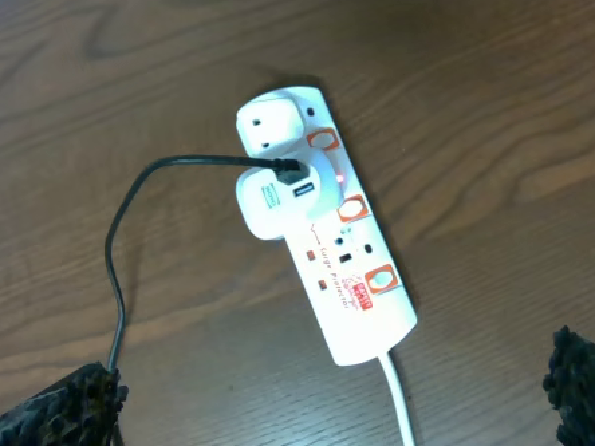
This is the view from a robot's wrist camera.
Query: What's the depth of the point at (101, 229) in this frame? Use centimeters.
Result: 38 cm
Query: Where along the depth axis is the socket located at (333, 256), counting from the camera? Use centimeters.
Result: 31 cm
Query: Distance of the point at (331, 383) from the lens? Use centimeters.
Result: 33 cm
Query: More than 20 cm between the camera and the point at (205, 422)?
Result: yes
